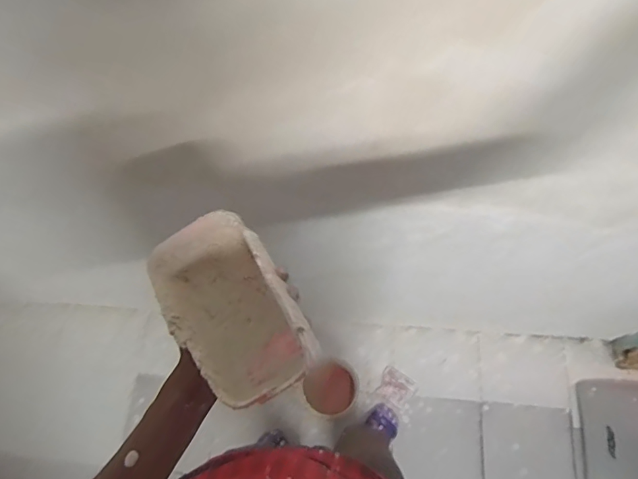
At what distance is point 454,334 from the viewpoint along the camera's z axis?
161.8 cm

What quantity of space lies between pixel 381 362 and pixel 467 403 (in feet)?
1.031

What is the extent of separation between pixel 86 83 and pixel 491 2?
467 mm

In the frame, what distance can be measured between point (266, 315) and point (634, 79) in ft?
1.527

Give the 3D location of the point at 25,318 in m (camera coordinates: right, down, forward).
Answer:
(-1.070, 0.286, 1.707)

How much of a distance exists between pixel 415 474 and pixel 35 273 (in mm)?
1480

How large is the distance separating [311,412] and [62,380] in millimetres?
966

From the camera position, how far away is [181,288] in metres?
0.512

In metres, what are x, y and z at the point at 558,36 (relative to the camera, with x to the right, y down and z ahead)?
(0.232, -0.196, 0.454)

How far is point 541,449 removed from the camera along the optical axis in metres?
1.516

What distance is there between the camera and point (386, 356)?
63.32 inches

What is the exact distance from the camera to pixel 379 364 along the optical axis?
1.604 m

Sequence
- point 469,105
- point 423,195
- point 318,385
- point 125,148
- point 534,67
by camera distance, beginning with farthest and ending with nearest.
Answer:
point 318,385 > point 423,195 > point 125,148 > point 469,105 > point 534,67

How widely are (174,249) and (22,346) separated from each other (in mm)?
1597

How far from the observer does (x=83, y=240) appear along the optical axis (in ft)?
5.367

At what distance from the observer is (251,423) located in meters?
1.516

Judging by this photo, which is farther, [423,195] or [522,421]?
[522,421]

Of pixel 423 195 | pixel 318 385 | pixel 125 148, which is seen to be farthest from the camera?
pixel 318 385

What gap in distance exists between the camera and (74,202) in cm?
156.2

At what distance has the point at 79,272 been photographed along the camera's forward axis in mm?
1704

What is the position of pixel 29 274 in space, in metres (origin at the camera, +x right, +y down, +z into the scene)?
(-1.035, 0.126, 1.673)

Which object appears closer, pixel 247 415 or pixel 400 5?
pixel 400 5
